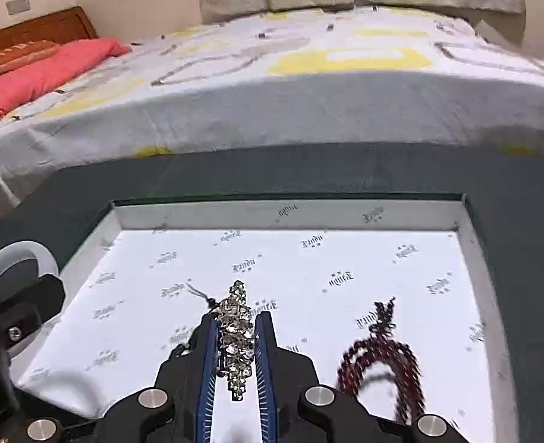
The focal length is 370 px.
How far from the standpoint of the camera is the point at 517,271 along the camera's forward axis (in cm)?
23.6

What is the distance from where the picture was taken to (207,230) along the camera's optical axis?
0.329 m

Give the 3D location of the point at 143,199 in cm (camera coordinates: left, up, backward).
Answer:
(12.2, 2.1, -33.2)

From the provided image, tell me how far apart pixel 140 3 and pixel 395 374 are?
2.232 metres

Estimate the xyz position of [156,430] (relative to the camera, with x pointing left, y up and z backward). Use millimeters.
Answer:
(24, -45, -66)

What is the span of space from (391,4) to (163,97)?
1.437m

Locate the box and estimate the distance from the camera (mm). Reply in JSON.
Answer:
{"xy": [291, 212], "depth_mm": 304}

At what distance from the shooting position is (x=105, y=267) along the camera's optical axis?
1.008ft

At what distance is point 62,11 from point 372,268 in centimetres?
231.3

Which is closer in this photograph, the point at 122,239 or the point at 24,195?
the point at 122,239

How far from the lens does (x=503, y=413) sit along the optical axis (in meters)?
0.143

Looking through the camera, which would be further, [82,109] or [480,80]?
[82,109]

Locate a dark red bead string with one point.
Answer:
[380,354]

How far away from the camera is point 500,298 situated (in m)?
0.185

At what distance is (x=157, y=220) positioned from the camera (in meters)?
0.339

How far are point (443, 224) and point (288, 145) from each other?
26.9 cm

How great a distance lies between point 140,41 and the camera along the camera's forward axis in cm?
189.6

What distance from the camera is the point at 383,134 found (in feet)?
1.553
